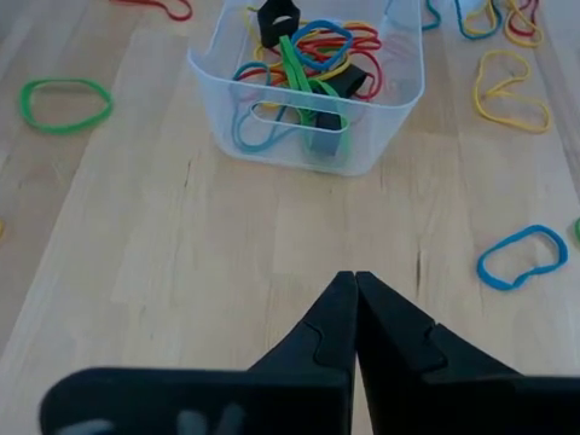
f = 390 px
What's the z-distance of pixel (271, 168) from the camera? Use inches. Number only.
11.3
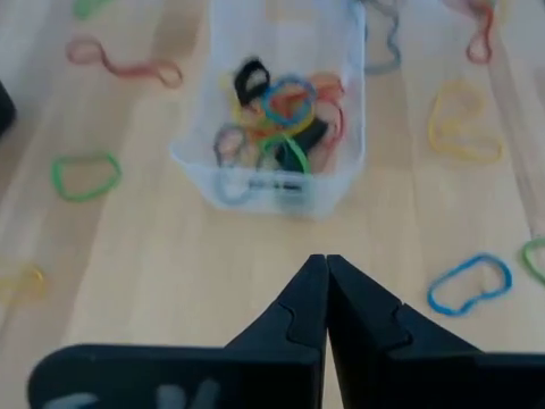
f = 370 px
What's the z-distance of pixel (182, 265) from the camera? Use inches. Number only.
12.1
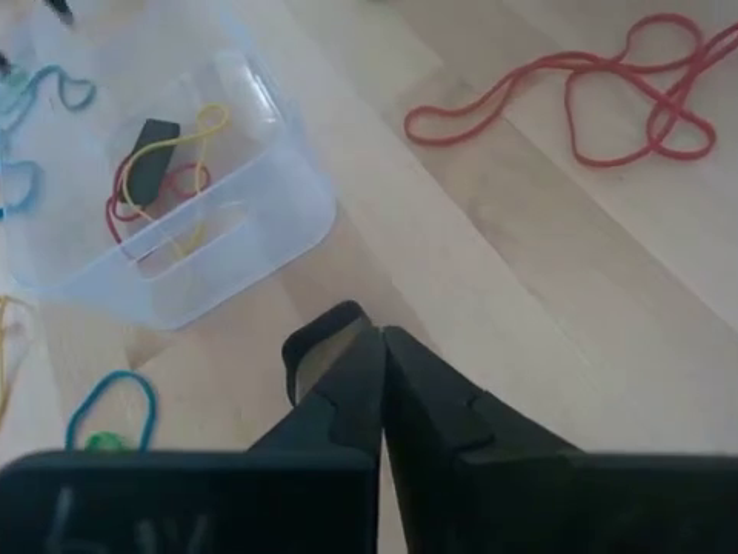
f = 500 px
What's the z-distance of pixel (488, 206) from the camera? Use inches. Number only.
9.5
